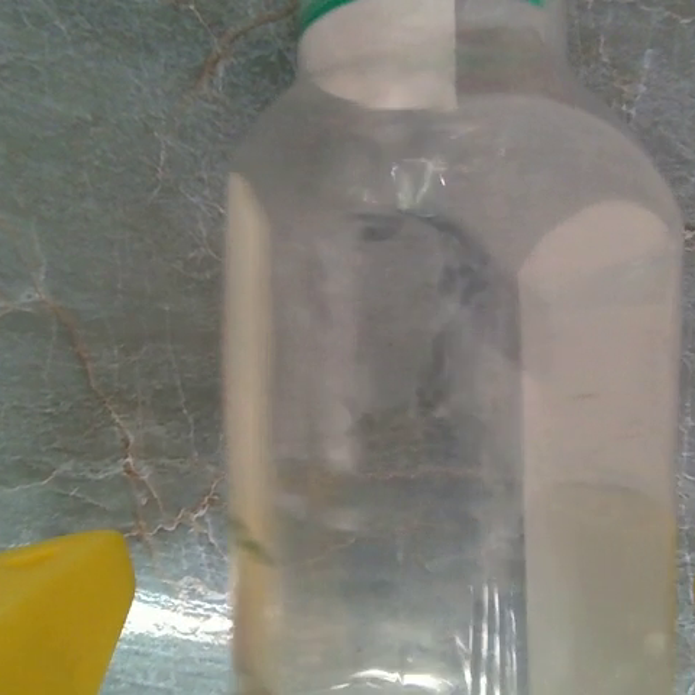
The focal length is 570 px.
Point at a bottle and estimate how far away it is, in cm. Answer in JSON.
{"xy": [456, 238], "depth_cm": 12.0}
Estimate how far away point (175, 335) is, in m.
0.112
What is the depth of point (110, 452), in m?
0.111
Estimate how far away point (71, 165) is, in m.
0.104
